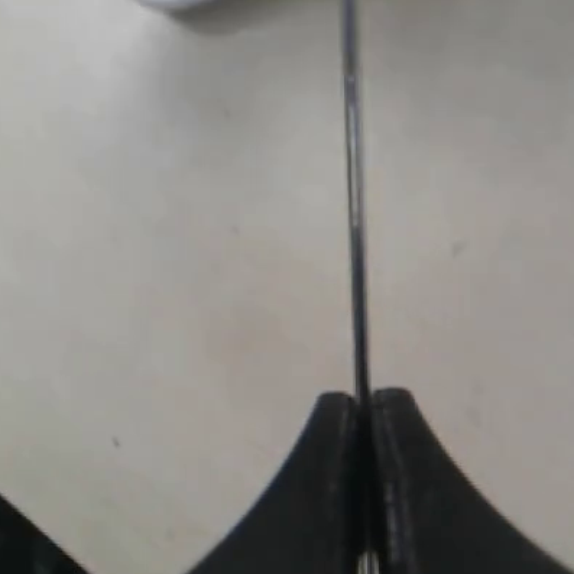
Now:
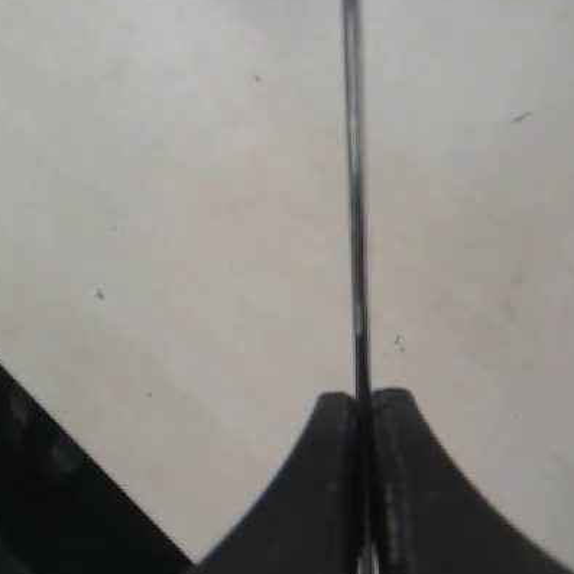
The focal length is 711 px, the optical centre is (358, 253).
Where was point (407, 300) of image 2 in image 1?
hidden
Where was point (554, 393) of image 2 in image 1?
[514, 492]
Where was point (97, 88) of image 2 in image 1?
[94, 264]
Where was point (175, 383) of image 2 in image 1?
[184, 523]
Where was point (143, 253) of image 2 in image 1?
[146, 405]
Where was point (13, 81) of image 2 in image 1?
[19, 265]
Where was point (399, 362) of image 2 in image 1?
hidden
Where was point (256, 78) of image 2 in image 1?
[231, 244]
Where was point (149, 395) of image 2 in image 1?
[161, 537]
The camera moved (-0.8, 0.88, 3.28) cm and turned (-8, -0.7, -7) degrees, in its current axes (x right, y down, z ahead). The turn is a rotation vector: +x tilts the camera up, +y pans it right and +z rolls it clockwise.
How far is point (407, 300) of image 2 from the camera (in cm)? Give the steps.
In image 1: hidden, so can't triangulate
Estimated depth ≈ 18.6 cm
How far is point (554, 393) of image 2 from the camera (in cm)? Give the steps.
In image 1: (514, 492)
Lens distortion: small
Without the rotation = (514, 492) rotated by (8, 0.7, 7) degrees = (494, 403)
Shift in x = 494 − 554 = -60 px
Pixels from centre = 494 − 358 = 136 px
Depth = (focal length × move right − pixels from centre × move ahead) / shift = (711 × (-0.8) − 136 × 3.28) / (-60) = (-568.8 − 446.08) / (-60) = -1014.88 / (-60) = 16.9 cm
